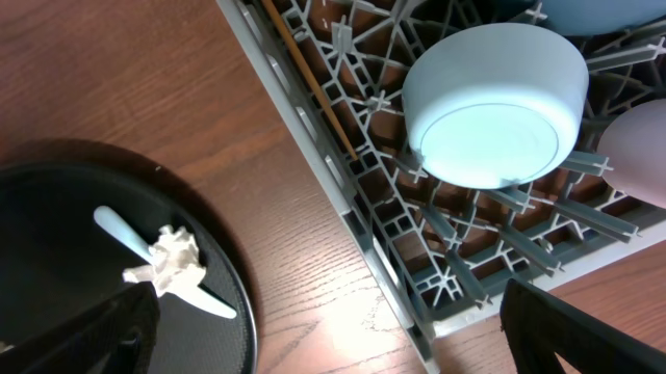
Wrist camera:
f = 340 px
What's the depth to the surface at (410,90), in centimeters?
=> About 22.7 cm
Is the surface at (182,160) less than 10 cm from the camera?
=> No
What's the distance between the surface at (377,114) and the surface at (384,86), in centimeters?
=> About 2.5 cm
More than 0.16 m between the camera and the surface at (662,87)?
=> Yes
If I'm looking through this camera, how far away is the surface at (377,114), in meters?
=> About 0.303 m
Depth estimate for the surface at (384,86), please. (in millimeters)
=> About 292 mm
